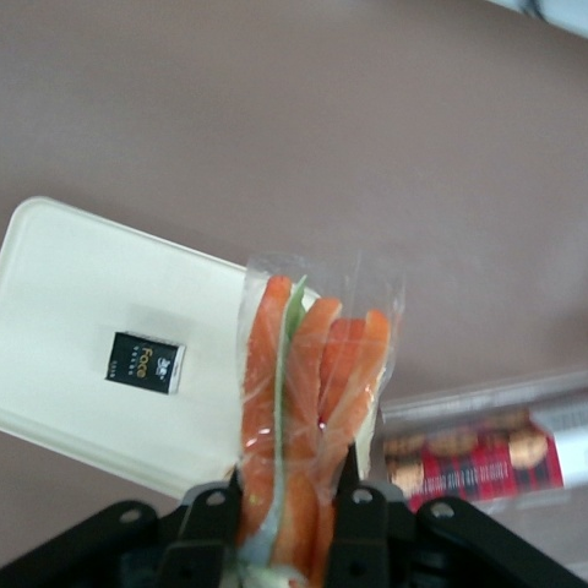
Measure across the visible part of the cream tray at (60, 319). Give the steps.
True size ~ 27.0 cm
Edges: (81, 460), (159, 239)
Size in pixels = sqrt((159 - 81)**2 + (460 - 239)**2) = 234 px
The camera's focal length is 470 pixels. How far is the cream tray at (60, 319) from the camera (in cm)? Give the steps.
Depth = focal length * true size / size in pixels = 470 * 27.0 / 234 = 54.2 cm
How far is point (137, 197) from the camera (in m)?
0.537
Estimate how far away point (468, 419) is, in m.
0.506
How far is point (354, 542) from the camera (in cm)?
8.7
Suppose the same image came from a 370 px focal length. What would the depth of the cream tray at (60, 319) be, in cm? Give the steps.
Depth = focal length * true size / size in pixels = 370 * 27.0 / 234 = 42.7 cm
